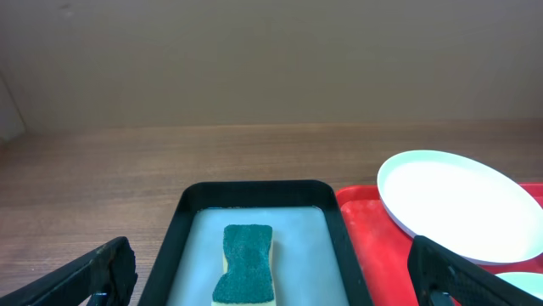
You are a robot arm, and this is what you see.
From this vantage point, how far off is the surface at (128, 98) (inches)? Maybe 23 in.
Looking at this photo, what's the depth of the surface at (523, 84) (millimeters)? About 589 mm from the camera.
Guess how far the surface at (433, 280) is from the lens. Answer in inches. That's 3 in.
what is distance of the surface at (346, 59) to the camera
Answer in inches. Estimated at 22 in.
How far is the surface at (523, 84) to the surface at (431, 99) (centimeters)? Roughly 19 cm.
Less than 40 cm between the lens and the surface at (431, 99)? no
